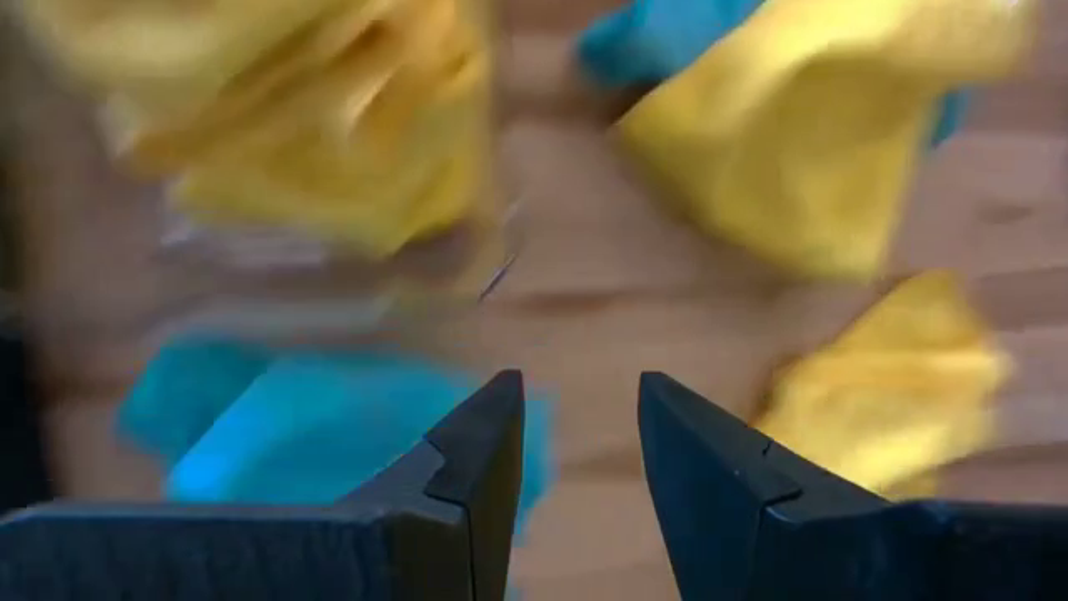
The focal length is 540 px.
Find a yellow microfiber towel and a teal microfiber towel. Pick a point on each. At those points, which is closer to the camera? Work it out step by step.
Yellow microfiber towel: pixel (880, 411), depth ≈ 32.7 cm
Teal microfiber towel: pixel (643, 42), depth ≈ 25.7 cm
Depths: 25.7 < 32.7
Closer: teal microfiber towel
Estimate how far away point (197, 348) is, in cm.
26.1
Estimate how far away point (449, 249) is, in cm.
28.9
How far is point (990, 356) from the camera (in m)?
0.338
